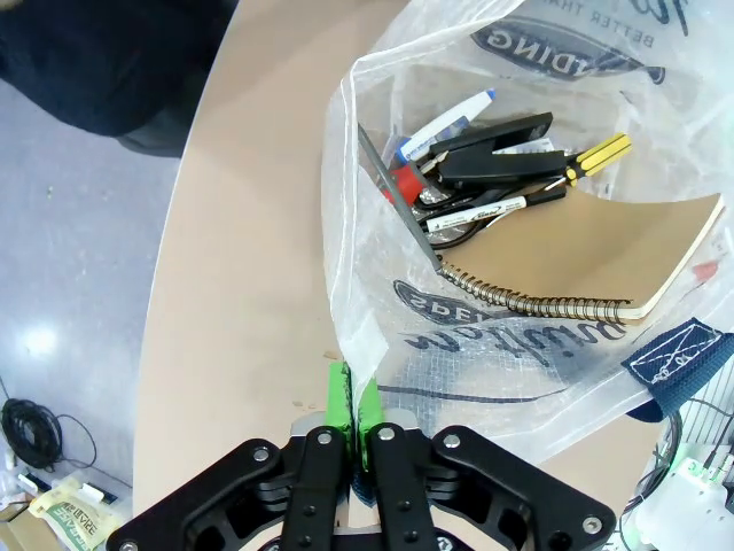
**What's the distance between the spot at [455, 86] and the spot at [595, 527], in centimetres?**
roughly 34 cm

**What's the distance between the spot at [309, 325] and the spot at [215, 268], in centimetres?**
roughly 11 cm

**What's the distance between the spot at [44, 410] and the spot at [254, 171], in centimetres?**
roughly 174 cm

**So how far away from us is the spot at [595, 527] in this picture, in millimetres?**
roughly 65 mm

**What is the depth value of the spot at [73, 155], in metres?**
roughly 1.25 m

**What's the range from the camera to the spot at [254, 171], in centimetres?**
roughly 37 cm

